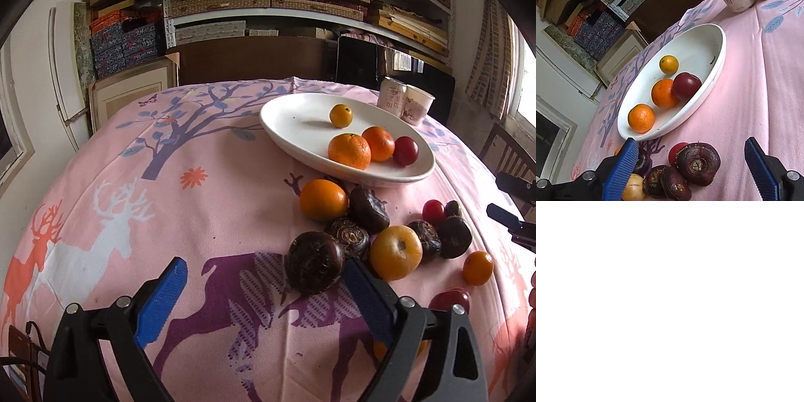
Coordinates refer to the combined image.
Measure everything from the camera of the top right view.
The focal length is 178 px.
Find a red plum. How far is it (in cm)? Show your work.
Location: (686, 85)
Edge pixels: (675, 97), (694, 74)
Size in pixels = √((694 - 675)² + (97 - 74)²) = 30 px
True size ≈ 3.9 cm
Distance = focal length × true size / size in pixels = 178 × 3.9 / 30 = 23.1 cm
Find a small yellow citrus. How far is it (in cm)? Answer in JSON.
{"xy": [669, 64], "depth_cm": 32.8}
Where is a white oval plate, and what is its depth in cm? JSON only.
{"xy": [690, 41], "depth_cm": 36.5}
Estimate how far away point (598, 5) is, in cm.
129.5
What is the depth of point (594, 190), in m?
0.064
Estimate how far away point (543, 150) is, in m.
1.172
